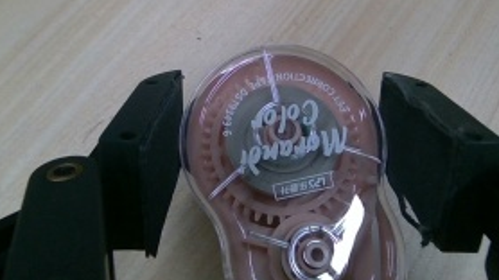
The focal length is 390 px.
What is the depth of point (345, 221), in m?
0.08
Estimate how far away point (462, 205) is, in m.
0.07
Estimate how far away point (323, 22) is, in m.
0.15
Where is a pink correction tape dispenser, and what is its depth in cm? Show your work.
Location: (282, 140)
Edges: (195, 195), (383, 162)
Size in pixels = √((383 - 195)² + (195 - 162)²) = 191 px
Physical size ≈ 4.1 cm
Depth = focal length · physical size / size in pixels = 390 · 4.1 / 191 = 8.4 cm
